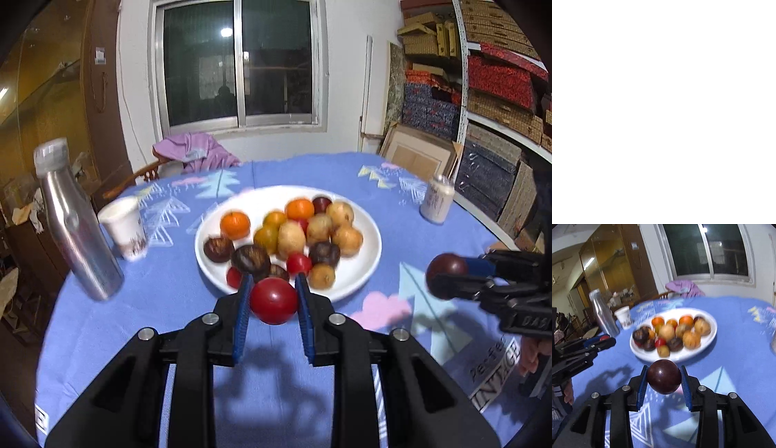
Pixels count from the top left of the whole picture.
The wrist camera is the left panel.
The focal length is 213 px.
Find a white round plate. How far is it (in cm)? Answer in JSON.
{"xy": [374, 241], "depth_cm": 26.6}
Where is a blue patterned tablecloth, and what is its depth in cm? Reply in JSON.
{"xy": [345, 172], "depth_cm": 55.2}
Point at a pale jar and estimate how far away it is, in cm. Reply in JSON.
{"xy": [438, 200], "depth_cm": 32.5}
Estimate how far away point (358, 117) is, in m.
1.351
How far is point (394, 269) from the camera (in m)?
0.263
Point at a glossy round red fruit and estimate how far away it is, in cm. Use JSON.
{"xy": [274, 300], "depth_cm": 10.2}
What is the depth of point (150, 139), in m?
1.141
